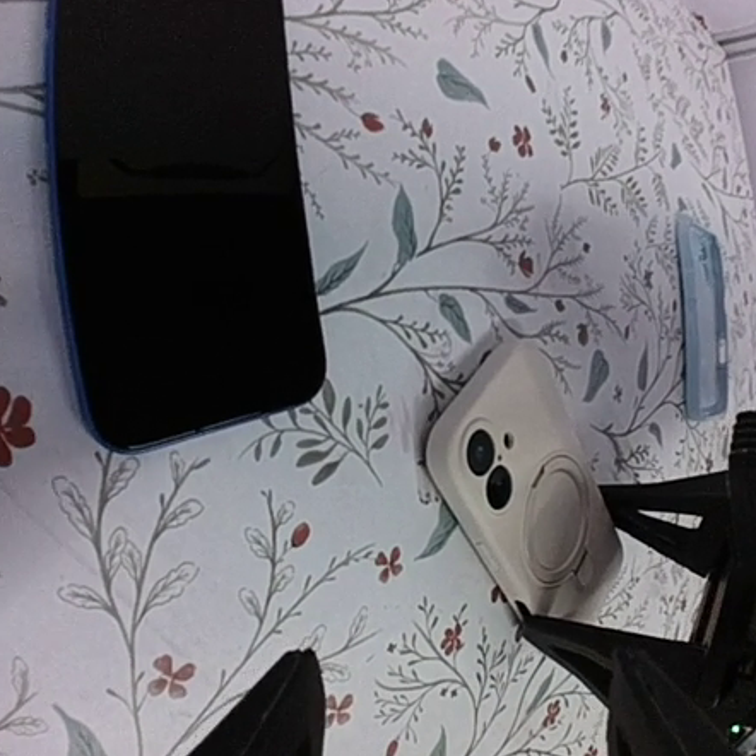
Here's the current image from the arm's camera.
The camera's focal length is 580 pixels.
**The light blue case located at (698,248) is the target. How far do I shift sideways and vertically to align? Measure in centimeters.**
18.0 centimeters to the right; 0.2 centimeters up

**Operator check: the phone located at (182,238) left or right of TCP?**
left

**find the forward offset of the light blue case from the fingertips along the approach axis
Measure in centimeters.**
36.3 centimeters

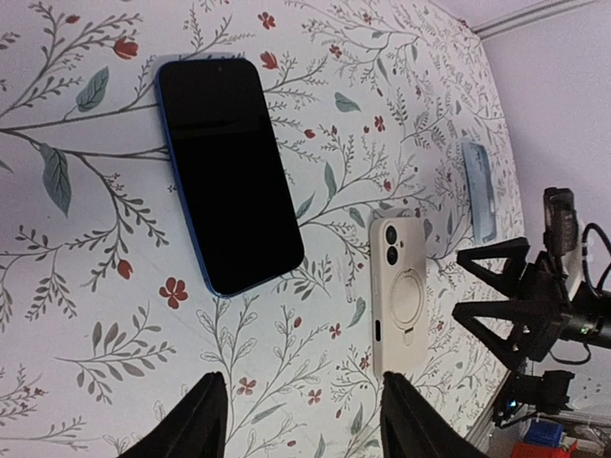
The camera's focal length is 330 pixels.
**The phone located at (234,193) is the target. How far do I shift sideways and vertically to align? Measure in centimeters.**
4.1 centimeters to the left; 2.2 centimeters up

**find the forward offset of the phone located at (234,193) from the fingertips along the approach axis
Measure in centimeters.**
11.8 centimeters

